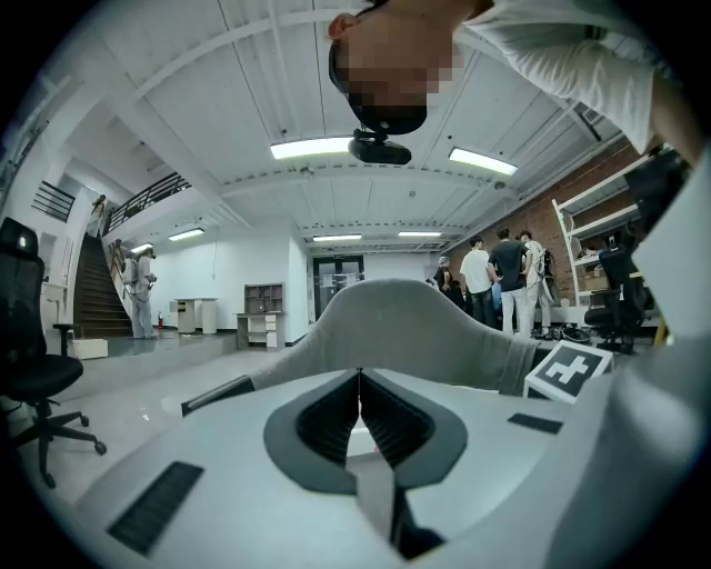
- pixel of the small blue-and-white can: not in frame
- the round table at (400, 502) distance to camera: no round table in this image
